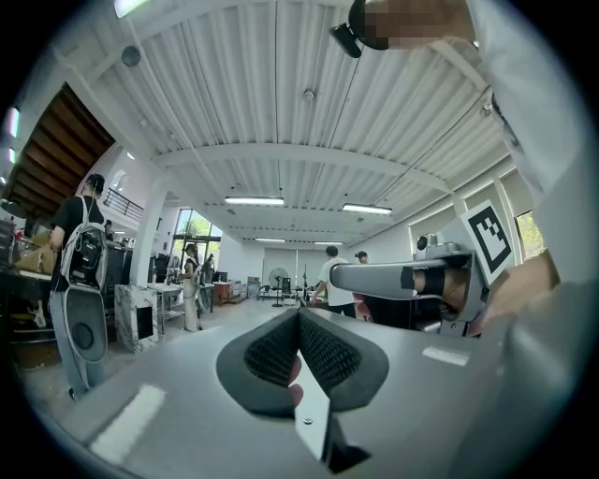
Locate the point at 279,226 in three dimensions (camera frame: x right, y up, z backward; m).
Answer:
(-0.734, 0.417, -5.001)

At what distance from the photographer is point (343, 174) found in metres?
2.31

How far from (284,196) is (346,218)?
192.1 centimetres

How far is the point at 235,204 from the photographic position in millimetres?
3391

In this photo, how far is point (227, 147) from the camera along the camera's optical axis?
1644mm

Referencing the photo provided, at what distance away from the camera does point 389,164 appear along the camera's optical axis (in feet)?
6.12

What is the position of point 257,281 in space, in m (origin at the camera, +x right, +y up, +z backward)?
(-1.733, -1.766, -5.558)

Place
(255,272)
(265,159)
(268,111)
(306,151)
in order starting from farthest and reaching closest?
1. (255,272)
2. (265,159)
3. (306,151)
4. (268,111)

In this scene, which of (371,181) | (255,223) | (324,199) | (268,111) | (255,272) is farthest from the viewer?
(255,272)

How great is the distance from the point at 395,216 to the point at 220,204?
502.4cm

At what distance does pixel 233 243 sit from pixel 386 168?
569.5 cm

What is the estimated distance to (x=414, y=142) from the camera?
4.691ft

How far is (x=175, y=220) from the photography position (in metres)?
5.83

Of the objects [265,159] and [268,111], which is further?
[265,159]

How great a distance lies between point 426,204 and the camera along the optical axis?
268.1cm

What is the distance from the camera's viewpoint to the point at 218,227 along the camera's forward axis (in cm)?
432.5

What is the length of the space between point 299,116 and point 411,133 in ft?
4.81

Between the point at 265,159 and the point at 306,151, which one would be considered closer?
the point at 306,151

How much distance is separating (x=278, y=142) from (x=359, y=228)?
4194mm

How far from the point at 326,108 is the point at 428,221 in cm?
375.7

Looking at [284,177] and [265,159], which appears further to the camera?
[284,177]

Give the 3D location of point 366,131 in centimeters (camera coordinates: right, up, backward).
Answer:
(84.7, 136.6, -144.3)

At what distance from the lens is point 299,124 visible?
143.1cm
